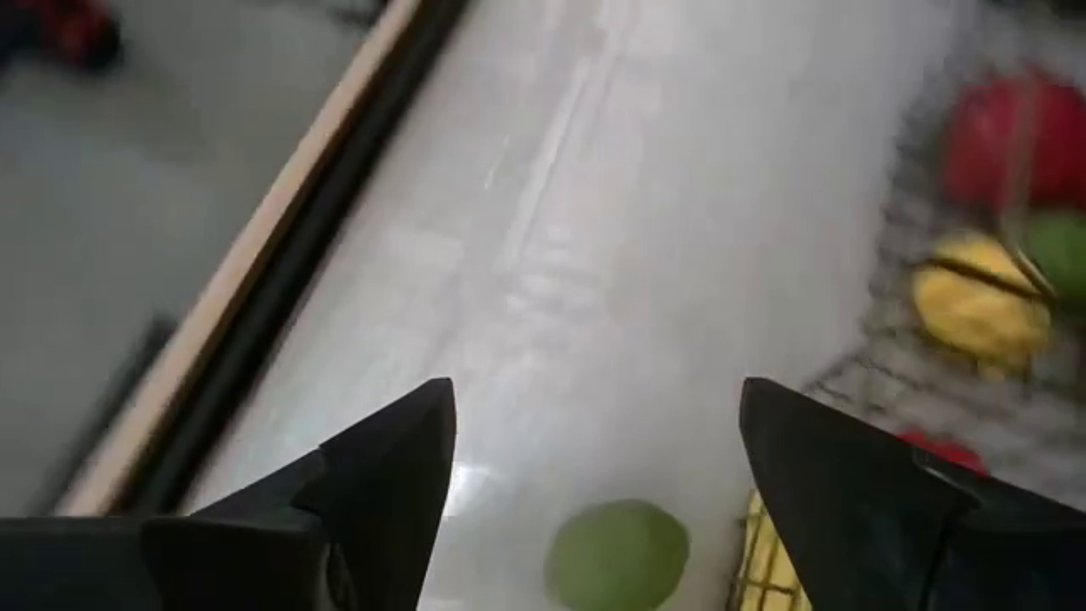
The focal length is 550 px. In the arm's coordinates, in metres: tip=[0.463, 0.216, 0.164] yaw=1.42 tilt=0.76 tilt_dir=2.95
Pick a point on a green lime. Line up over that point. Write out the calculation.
Green lime: pixel (620, 550)
Spot straight below the gripper: (558, 489)
Error right in the picture ≈ 0.021 m
Error up in the picture ≈ -0.026 m
Picture right, in the arm's axes = (cos(yaw), sin(yaw)) = (cos(1.42), sin(1.42)) = (0.150, 0.989)
Picture up, in the arm's axes = (-sin(yaw), cos(yaw)) = (-0.989, 0.150)
Move = error right × picture right + error up × picture up = 0.021 × (0.150, 0.989) + (-0.026) × (-0.989, 0.150) = (0.029, 0.017) m
New position = tip + move = (0.463, 0.216) + (0.029, 0.017) = (0.492, 0.233) m
Distance to move = √(0.029² + 0.017²) = 0.034 m
Lined up already (within 0.02 m)? 0.034 ≥ 0.02, so no
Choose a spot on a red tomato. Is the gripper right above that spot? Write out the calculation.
Red tomato: pixel (981, 136)
Spot straight below the gripper: (558, 489)
Error right in the picture ≈ 0.217 m
Error up in the picture ≈ 0.168 m
Picture right, in the arm's axes = (cos(yaw), sin(yaw)) = (cos(1.42), sin(1.42)) = (0.150, 0.989)
Picture up, in the arm's axes = (-sin(yaw), cos(yaw)) = (-0.989, 0.150)
Move = error right × picture right + error up × picture up = 0.217 × (0.150, 0.989) + 0.168 × (-0.989, 0.150) = (-0.134, 0.240) m
New position = tip + move = (0.463, 0.216) + (-0.134, 0.240) = (0.329, 0.456) m
Distance to move = √((-0.134)² + 0.240²) = 0.275 m
Lined up (within 0.02 m)? 0.275 ≥ 0.02, so no
